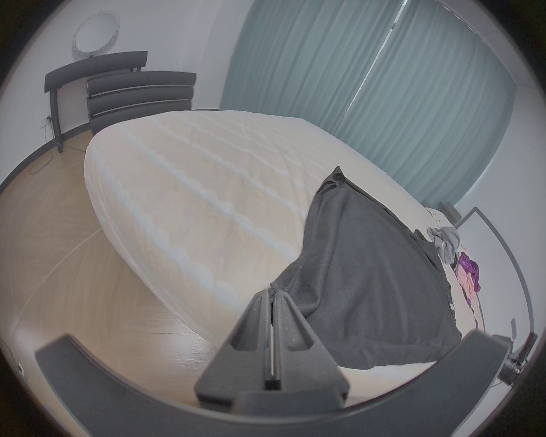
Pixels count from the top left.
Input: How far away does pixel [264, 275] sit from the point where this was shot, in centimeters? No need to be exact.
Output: 14 centimeters
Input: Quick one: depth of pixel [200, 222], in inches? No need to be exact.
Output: 6 inches
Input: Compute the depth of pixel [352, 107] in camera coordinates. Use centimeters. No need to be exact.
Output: 116 centimeters
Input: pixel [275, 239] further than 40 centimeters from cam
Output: no
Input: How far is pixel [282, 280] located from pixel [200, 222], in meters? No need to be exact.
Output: 0.10 meters
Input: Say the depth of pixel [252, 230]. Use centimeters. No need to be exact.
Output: 17 centimeters
